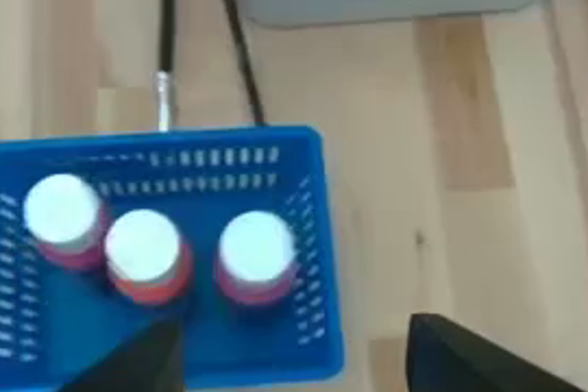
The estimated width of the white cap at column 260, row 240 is 28 mm.
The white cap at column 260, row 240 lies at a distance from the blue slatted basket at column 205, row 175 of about 97 mm.
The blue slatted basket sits 350 mm from the camera.
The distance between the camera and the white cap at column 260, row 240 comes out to 261 mm.
